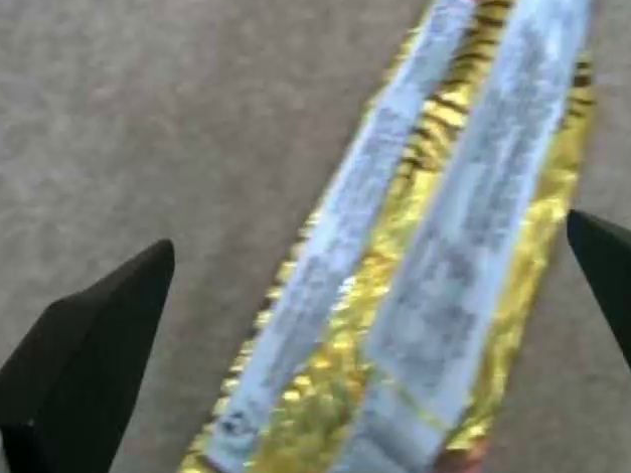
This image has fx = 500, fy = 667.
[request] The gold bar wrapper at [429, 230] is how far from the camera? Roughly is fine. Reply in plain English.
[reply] Looking through the camera, the gold bar wrapper at [429, 230] is about 15 centimetres away.
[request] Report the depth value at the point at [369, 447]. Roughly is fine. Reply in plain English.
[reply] The estimated depth of the point at [369, 447] from the camera is 14 centimetres.
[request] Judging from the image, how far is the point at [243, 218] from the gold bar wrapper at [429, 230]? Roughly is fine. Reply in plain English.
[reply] From the point at [243, 218] to the gold bar wrapper at [429, 230] it is 6 centimetres.
